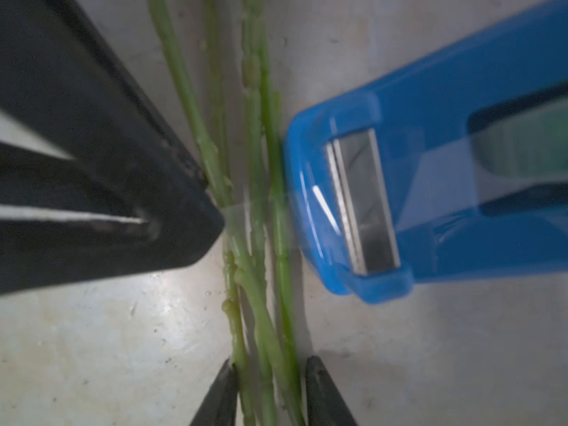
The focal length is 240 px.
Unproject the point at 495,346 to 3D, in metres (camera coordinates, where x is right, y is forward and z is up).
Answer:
(0.081, 0.093, -0.047)

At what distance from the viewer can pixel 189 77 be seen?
8.2 centimetres

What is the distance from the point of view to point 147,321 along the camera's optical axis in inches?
3.61

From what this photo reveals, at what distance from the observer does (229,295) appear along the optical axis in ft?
0.293

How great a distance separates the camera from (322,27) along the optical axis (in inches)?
3.18

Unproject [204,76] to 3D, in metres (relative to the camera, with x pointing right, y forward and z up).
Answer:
(-0.028, 0.082, 0.044)

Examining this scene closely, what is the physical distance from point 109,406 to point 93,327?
0.033 metres

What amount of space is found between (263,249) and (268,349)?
0.034 meters

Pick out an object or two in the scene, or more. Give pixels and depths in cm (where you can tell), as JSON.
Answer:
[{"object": "dispenser", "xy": [416, 91]}, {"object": "tape", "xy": [237, 217]}, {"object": "stems", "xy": [281, 258], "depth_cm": 8.3}]

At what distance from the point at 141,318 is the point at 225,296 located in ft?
0.115

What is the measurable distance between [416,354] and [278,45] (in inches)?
4.59

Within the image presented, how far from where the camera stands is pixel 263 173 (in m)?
0.083

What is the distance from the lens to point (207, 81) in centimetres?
8.2

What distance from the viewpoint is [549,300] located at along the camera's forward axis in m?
0.091

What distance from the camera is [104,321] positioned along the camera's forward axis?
0.092 metres
